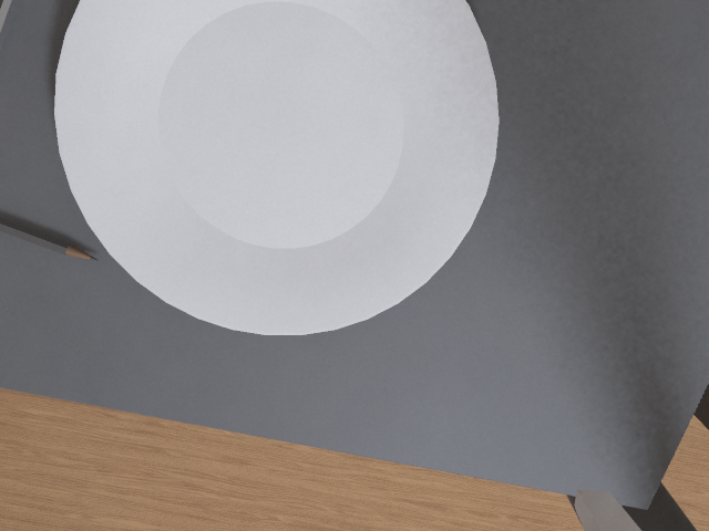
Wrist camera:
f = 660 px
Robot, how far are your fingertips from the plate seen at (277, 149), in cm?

31.5 cm

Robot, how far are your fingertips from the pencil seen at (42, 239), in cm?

35.8 cm

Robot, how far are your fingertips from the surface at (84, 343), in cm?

37.7 cm

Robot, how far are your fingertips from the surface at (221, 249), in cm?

32.2 cm

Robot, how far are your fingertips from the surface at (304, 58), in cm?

32.1 cm

